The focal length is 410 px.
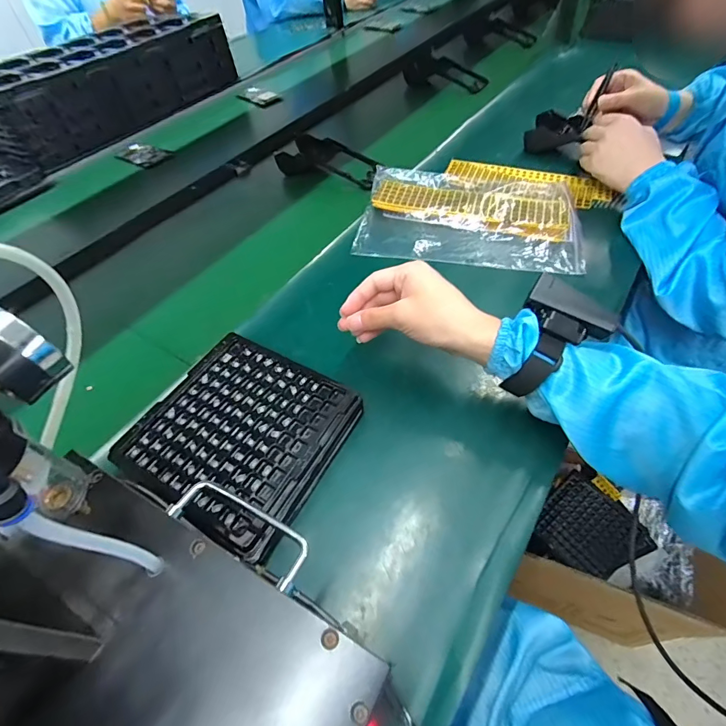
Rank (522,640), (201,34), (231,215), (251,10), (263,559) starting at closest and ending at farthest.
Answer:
(263,559) < (522,640) < (231,215) < (201,34) < (251,10)

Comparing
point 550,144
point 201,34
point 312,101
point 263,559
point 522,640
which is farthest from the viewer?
point 312,101

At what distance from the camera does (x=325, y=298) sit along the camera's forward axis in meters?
0.502

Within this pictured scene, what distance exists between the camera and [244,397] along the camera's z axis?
1.259ft

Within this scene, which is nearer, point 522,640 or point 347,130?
point 522,640

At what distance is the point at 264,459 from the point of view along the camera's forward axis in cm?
34.4

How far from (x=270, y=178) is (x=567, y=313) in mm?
641

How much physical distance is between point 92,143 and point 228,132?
1.231 ft

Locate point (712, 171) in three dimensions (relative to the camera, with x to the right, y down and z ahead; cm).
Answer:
(41.3, -22.6, 48.5)

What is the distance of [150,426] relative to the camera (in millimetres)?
368

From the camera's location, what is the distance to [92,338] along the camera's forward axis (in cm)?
68.2

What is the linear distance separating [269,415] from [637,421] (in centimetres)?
29.7

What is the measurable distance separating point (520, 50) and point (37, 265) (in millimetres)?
1220

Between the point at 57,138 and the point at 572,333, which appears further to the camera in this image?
the point at 57,138

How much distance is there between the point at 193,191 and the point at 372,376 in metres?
0.529

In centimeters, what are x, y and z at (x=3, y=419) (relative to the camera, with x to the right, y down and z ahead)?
(-14.3, 2.2, 16.3)

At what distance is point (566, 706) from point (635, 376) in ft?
1.060

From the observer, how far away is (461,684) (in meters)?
0.272

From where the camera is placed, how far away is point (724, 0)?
1.439 ft

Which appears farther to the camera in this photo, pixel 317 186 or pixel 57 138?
pixel 57 138

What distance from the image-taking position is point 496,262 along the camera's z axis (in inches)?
20.90

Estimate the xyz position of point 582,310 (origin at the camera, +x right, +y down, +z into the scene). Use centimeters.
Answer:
(17.2, -4.2, 32.2)

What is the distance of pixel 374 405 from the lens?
41.6 cm
